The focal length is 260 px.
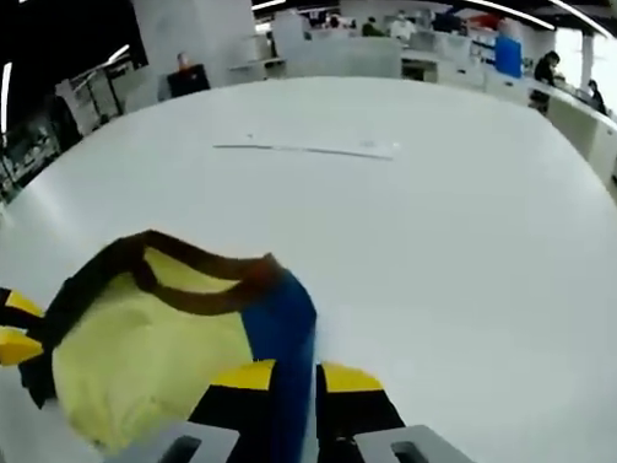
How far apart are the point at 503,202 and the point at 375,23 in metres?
5.489

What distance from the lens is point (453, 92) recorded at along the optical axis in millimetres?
576

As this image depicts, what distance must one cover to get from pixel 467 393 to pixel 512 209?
0.200 m

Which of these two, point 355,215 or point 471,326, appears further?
point 355,215

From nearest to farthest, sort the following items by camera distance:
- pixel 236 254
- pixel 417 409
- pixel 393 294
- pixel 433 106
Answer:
pixel 417 409 < pixel 393 294 < pixel 236 254 < pixel 433 106

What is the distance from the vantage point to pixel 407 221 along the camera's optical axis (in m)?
0.220

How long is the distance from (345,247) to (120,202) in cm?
34.4

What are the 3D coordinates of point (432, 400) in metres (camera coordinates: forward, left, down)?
(0.113, -0.072, 0.094)

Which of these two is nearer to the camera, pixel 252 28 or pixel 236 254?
pixel 236 254

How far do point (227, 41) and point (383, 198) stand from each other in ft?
10.761

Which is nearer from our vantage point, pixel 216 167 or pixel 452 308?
pixel 452 308

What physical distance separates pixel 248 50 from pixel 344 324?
2.808 meters

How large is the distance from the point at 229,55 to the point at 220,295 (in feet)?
10.551

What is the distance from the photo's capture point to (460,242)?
0.640ft

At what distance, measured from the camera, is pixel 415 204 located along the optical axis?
23.7 centimetres

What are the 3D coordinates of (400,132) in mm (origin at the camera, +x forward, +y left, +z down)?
(367, -144, -154)

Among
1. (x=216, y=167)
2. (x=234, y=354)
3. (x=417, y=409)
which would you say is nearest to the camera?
(x=417, y=409)

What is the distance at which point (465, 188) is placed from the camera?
0.814ft

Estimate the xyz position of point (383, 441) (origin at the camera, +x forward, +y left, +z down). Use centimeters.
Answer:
(5.1, -2.1, 5.5)

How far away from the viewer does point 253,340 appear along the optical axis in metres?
0.144

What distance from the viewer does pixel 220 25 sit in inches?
88.46

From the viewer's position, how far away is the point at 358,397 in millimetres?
74

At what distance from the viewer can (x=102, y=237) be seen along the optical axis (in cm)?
26.6
